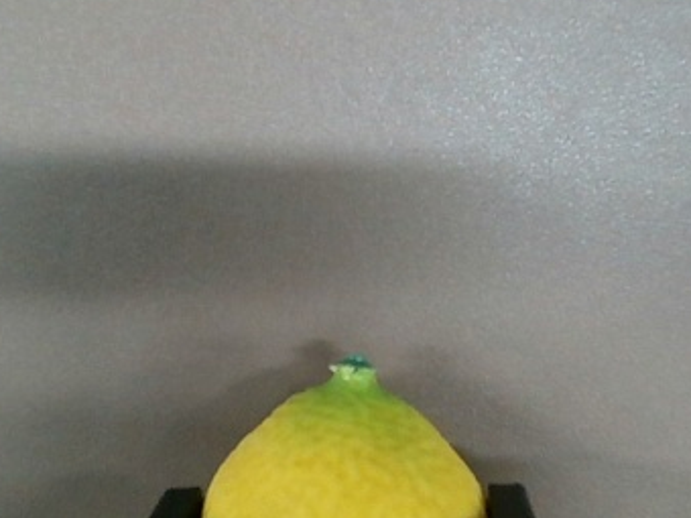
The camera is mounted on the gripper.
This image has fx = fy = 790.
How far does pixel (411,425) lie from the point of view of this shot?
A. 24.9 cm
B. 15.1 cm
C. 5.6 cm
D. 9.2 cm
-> B
